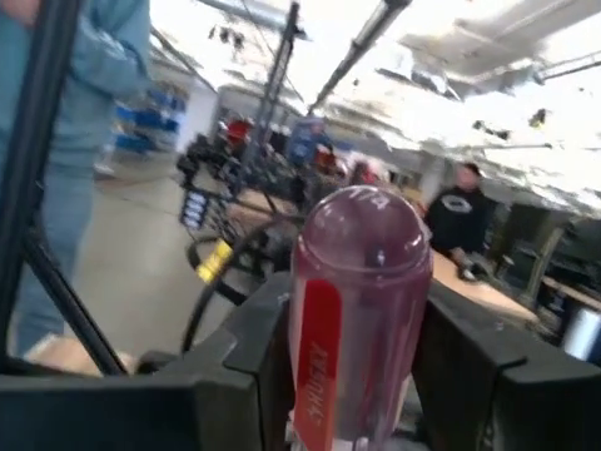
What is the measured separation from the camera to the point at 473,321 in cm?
7.6

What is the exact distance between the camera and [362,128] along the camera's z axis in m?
5.264

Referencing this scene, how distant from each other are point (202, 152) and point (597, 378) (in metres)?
2.196

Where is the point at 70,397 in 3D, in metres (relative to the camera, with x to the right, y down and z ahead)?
(-0.020, 0.015, 0.035)

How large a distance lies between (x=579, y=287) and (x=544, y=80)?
7.987ft

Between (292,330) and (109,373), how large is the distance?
1.752 feet

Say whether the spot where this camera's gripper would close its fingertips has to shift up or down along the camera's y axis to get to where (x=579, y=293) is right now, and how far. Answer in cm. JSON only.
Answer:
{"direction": "down", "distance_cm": 50.8}

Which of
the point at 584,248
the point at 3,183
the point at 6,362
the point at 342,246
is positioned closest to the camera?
the point at 342,246

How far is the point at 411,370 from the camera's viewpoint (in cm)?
9.1

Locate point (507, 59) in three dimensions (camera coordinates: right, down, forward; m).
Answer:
(2.366, -1.893, 4.574)

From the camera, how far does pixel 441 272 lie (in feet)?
7.564

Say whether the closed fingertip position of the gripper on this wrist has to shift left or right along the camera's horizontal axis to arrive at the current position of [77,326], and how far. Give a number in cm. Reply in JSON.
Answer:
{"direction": "left", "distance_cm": 29.8}

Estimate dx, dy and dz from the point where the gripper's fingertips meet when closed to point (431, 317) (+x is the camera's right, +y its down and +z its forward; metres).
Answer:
(0.016, 0.001, -0.026)

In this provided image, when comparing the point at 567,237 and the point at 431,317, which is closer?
the point at 431,317

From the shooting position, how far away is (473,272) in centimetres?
235.0

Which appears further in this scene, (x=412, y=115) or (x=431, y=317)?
(x=412, y=115)

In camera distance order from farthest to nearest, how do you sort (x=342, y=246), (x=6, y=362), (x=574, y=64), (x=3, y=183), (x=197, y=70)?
(x=197, y=70) > (x=574, y=64) > (x=6, y=362) > (x=3, y=183) > (x=342, y=246)

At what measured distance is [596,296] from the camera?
3113mm

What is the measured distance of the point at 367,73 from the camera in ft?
16.874

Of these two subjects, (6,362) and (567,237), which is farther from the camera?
(567,237)

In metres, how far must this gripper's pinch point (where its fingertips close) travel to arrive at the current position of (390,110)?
5.428

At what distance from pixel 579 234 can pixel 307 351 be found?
4220 mm

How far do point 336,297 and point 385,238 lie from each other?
15mm

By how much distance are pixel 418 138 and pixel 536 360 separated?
216.71 inches

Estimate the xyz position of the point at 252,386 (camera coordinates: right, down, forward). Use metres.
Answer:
(-0.007, 0.024, 0.062)

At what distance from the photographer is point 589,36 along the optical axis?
3644mm

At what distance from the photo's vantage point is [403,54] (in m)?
5.059
